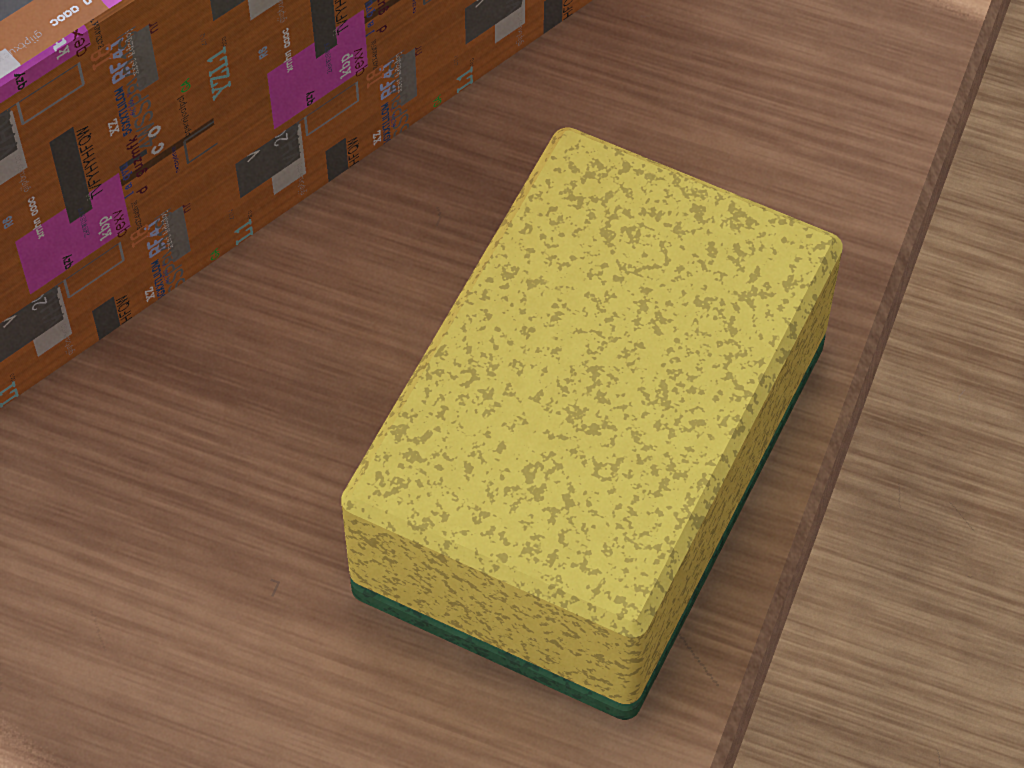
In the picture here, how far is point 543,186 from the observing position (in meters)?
0.498

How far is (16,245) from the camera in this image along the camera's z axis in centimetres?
48.3

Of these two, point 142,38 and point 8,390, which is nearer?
point 142,38

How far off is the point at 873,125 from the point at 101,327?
0.156m

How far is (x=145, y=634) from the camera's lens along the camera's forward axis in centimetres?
49.6

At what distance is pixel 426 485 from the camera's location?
468 mm

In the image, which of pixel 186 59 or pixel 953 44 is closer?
pixel 186 59

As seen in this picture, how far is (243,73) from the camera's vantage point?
19.45 inches

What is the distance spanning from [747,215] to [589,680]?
8.7cm

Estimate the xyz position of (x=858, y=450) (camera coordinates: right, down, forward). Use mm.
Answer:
(172, 33, 1385)

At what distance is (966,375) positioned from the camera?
1.406 meters

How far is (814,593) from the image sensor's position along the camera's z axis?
4.417 ft

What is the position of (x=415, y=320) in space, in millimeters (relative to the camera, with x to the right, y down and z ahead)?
(-18, -12, 528)

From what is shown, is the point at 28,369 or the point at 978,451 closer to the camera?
the point at 28,369

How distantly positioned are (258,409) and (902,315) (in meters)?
0.938

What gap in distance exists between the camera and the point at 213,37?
479mm

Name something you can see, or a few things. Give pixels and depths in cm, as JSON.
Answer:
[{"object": "sponge", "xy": [590, 420], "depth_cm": 47.4}]

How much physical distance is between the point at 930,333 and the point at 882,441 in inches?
2.69
